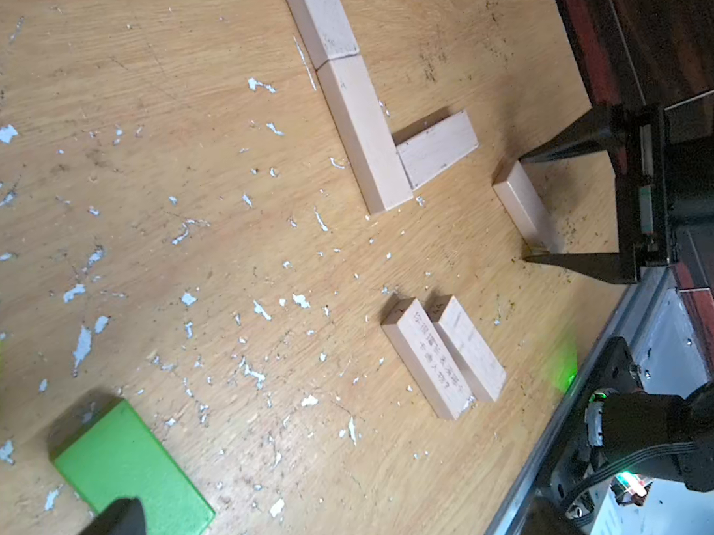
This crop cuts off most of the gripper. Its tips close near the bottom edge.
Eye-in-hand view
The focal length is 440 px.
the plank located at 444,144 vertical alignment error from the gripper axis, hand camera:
Up by 2.3 cm
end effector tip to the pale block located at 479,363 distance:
23.1 cm
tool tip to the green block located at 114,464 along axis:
5.2 cm
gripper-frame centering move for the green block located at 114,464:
Left by 7.6 cm, down by 4.4 cm
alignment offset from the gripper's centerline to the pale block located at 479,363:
Right by 10.8 cm, down by 9.9 cm
